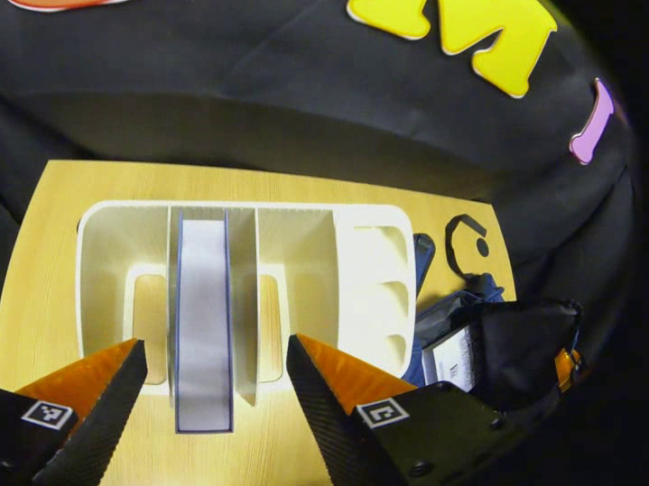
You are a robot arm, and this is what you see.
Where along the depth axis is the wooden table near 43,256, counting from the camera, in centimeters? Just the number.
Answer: 25.7
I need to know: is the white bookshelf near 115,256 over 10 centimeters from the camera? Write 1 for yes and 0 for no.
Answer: 1
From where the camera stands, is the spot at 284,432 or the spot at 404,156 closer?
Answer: spot at 284,432
